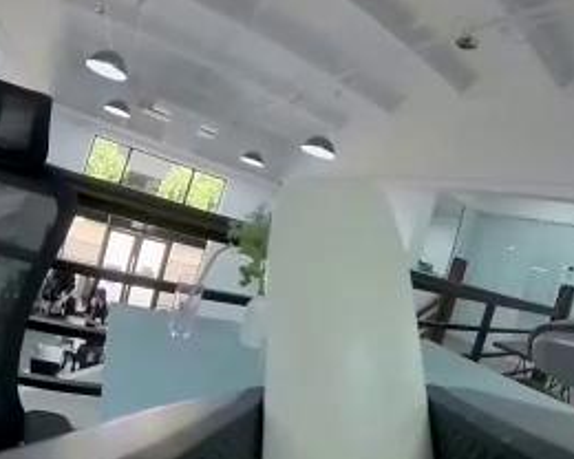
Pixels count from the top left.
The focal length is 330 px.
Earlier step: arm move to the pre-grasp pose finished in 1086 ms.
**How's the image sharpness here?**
Soft and a bit blurry

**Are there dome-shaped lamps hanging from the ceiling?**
Yes, several

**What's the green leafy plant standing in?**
A whitish vase

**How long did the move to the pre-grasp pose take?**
The move to the pre-grasp pose took 1086 ms.

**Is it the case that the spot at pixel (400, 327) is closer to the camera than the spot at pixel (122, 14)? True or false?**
true

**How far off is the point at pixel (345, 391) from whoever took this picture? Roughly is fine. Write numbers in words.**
nine centimetres

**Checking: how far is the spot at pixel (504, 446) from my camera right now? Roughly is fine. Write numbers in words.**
five centimetres

